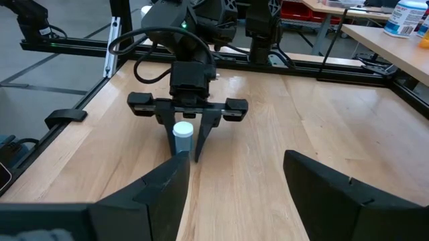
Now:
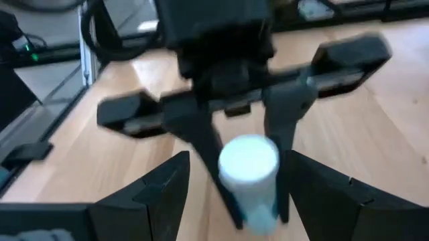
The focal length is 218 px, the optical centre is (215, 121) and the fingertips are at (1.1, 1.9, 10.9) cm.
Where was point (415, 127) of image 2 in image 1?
[318, 138]
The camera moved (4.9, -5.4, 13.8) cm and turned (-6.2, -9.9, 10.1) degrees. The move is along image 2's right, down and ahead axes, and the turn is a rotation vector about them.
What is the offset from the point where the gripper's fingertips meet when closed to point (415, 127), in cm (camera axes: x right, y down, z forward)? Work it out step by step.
In image 1: (318, 138)
Lens distortion: small
Corrected for the turn = (318, 138) rotated by (6.2, 9.9, -10.1) degrees = (368, 91)
Disparity in x = 368 − 415 = -47 px
Pixels from centre = 368 − 215 = 153 px
Depth = (focal length × move right − pixels from centre × move ahead) ÷ disparity = (218 × 4.9 − 153 × 13.8) ÷ (-47) = (1068.2 − 2111.4) ÷ (-47) = -1043.2 ÷ (-47) = 22.2 cm
Right of the camera ≈ 20.7 cm
Down from the camera ≈ 0.6 cm
From the fingertips = (right, down, depth) − fingertips = (20.7, 0.6, 22.2) − (1.1, 1.9, 10.9) = (19.6, -1.3, 11.3) cm
Would the fingertips close on that exact spot? no
